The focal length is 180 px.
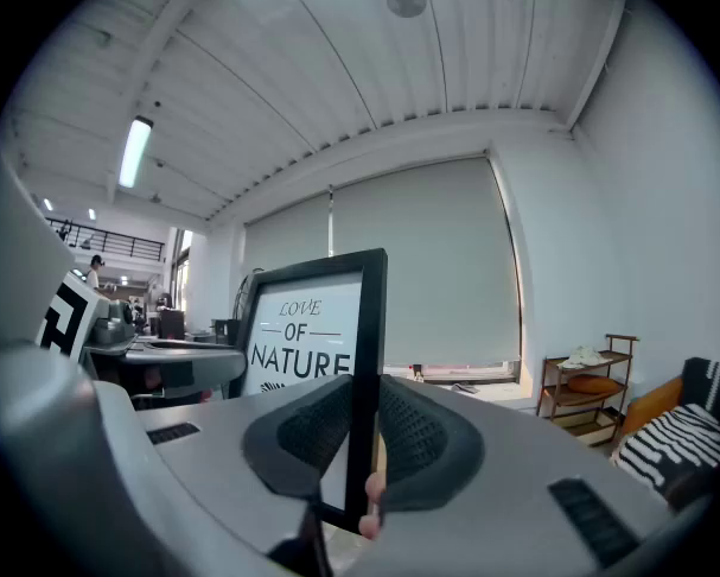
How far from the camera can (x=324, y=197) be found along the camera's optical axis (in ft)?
7.782

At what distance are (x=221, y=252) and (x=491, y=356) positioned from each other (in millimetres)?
4552

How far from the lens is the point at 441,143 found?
157.4cm

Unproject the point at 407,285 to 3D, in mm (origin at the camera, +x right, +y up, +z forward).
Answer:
(494, 30, 1835)

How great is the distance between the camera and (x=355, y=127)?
169.6 centimetres

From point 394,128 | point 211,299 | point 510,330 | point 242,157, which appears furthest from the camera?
point 211,299

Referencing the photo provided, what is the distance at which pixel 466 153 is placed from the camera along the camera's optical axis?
1606 mm

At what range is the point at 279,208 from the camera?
8.929 ft

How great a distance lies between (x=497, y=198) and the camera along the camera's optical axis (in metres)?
1.494

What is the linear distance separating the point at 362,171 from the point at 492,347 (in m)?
2.490

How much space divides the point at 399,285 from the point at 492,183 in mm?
1556

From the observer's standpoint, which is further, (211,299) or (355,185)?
(211,299)

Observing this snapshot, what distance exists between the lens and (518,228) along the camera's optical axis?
1.267 meters

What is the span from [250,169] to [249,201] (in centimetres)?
57.1

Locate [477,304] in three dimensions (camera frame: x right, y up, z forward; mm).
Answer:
(1126, -160, 1543)

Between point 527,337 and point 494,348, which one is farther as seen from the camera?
point 494,348

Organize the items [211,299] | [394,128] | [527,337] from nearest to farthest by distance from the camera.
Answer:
[527,337] → [394,128] → [211,299]

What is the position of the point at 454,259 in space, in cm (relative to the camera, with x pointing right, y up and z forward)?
(94.8, 28.7, 165.7)

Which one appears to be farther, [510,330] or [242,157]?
[242,157]

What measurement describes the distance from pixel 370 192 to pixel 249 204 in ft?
7.002

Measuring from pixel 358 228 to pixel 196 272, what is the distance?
12.800 ft

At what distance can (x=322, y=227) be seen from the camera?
2.334 meters

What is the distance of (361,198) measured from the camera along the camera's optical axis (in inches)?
83.90
